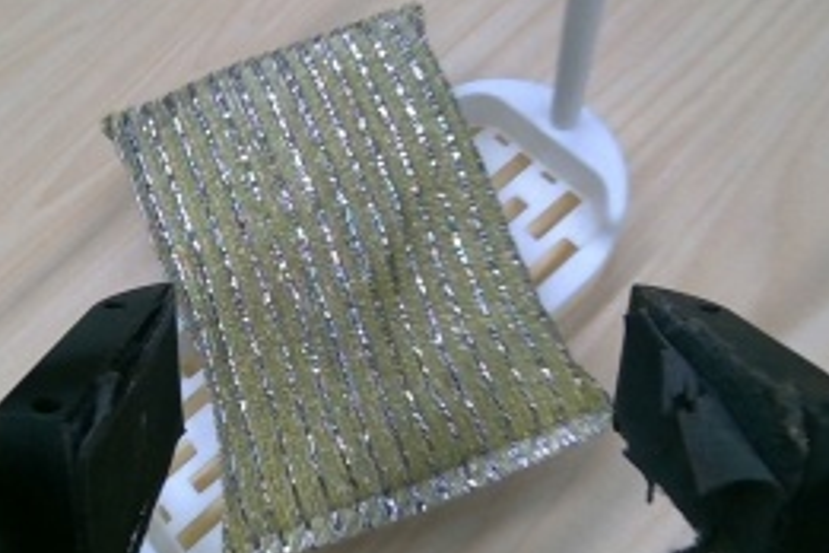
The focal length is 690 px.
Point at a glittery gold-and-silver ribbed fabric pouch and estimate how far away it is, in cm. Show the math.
Position in the image: (398, 382)
Endpoints: (194, 335), (503, 226)
Size in the image = sqrt((503 - 194)^2 + (335 - 226)^2) = 328 px
Actual size: about 8.0 cm
Depth = focal length * actual size / size in the image = 690 * 8.0 / 328 = 16.8 cm
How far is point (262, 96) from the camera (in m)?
0.185
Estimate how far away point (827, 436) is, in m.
0.066
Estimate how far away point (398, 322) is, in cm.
16.4
